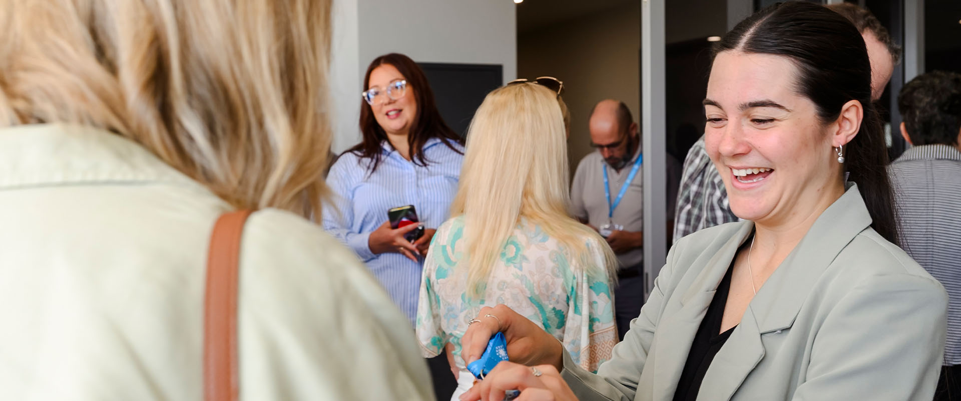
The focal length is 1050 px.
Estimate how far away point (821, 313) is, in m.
1.552
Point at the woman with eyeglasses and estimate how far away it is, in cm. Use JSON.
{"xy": [395, 176], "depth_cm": 283.8}
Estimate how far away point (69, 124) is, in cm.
115.9
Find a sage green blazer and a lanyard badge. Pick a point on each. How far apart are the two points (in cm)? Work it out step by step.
Sage green blazer: at (787, 322), depth ≈ 157.9 cm
Lanyard badge: at (619, 197), depth ≈ 339.9 cm
Gap in the image plane ≈ 19.4 cm
Depth gap = 339.9 − 157.9 = 182.0 cm
Distance = √(gap in the image plane² + depth gap²) = √(19.4² + 182.0²) = 183.0 cm
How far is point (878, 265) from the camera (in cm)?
154.4
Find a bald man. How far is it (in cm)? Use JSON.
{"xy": [615, 199], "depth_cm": 342.3}
